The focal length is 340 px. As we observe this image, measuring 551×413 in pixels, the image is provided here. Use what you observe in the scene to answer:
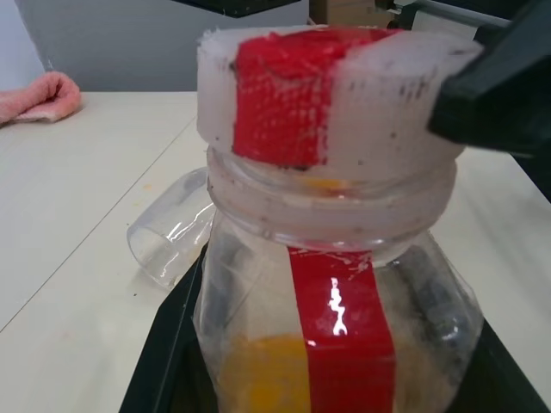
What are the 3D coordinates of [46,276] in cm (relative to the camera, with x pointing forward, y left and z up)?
(26.3, 17.9, -5.3)

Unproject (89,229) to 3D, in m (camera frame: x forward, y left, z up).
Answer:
(0.309, 0.171, -0.019)

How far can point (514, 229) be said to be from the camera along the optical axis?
26.9cm

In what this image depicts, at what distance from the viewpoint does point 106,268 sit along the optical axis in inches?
10.47

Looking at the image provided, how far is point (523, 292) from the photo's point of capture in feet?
0.723

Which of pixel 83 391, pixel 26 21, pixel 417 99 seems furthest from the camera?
pixel 26 21

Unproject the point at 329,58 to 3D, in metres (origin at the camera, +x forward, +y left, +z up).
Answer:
(0.054, -0.008, 0.024)

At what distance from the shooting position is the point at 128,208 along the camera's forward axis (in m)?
0.332

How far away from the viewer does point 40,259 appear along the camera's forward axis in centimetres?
27.9

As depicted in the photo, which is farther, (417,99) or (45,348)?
(45,348)

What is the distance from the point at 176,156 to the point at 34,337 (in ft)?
0.820

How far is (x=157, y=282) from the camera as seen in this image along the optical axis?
0.243 metres

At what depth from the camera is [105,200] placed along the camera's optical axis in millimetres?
349

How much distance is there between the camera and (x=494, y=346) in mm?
63

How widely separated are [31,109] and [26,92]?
0.035m

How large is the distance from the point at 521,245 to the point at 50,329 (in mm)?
339

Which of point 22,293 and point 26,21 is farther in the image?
point 26,21

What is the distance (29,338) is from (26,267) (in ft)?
0.261

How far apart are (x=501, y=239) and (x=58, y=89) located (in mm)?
664

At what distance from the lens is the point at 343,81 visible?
0.174 feet

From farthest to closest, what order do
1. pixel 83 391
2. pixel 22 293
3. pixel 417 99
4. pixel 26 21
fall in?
pixel 26 21
pixel 22 293
pixel 83 391
pixel 417 99

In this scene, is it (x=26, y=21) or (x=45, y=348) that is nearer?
(x=45, y=348)

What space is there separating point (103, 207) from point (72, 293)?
0.112m
